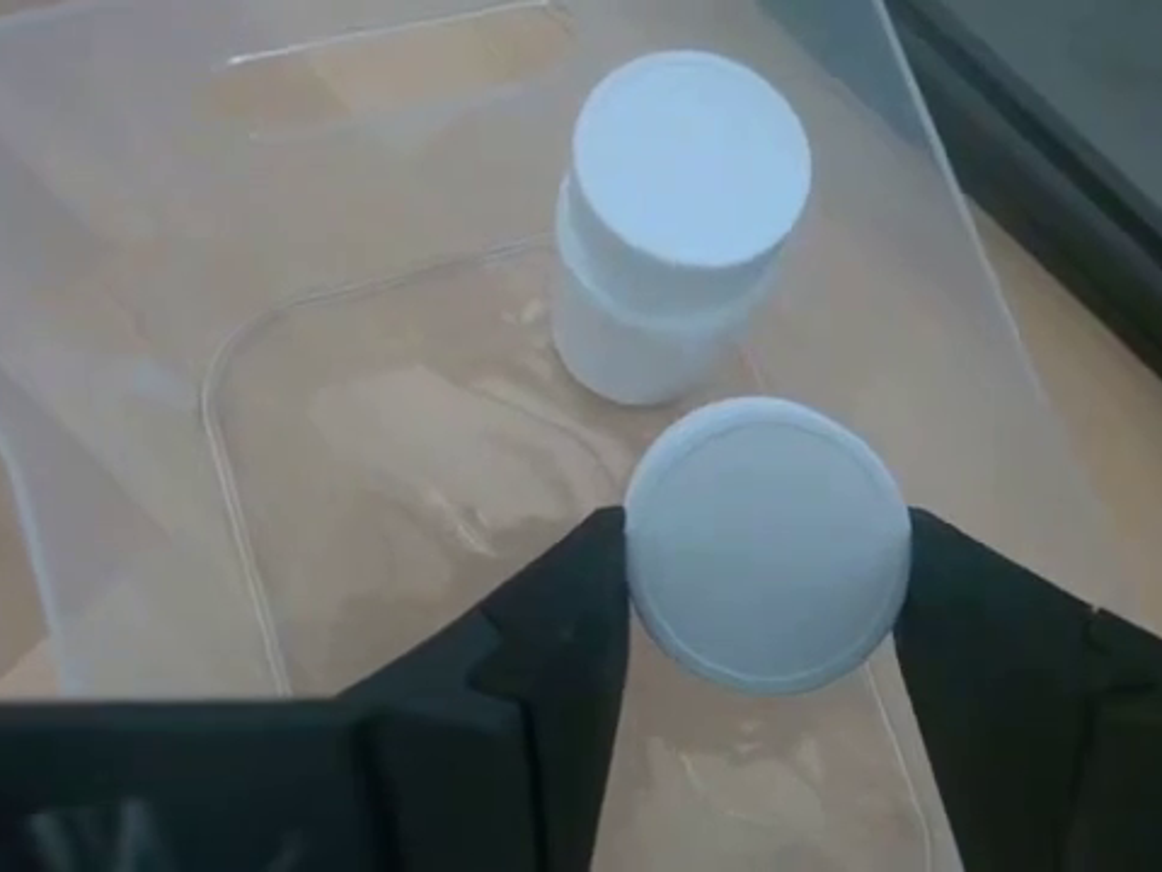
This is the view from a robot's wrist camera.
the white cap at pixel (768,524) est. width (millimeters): 35
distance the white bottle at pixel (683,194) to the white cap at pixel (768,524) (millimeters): 48
